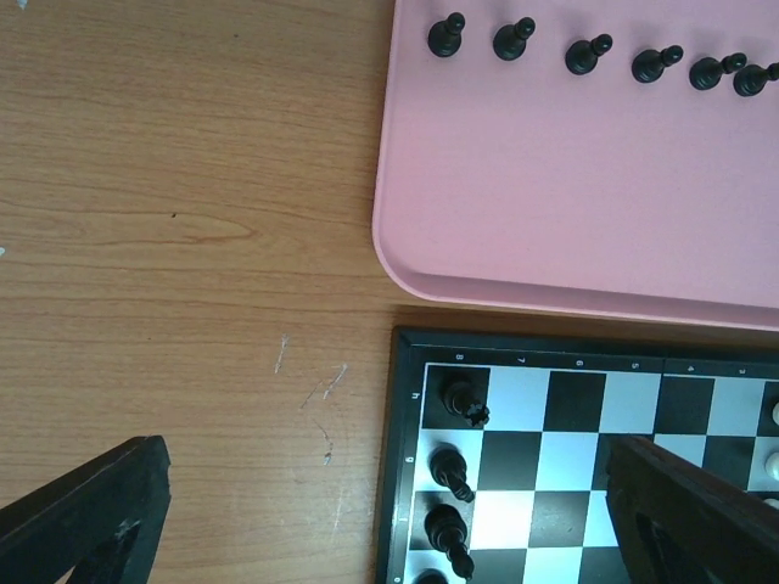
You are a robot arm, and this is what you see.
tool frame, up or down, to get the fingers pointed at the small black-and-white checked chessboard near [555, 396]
down

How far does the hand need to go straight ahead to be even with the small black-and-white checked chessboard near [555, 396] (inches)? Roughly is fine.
around 5 inches

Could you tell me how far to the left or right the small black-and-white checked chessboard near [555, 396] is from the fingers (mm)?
84 millimetres to the right

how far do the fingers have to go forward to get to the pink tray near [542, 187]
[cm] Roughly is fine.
around 17 centimetres

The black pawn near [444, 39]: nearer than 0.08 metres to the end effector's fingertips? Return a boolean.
false

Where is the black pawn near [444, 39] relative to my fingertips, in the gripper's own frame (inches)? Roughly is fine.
1 inch to the right, 3 inches up and 7 inches forward

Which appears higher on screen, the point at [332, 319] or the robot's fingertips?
the point at [332, 319]

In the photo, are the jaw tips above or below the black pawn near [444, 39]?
below

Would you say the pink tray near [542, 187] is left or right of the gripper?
right

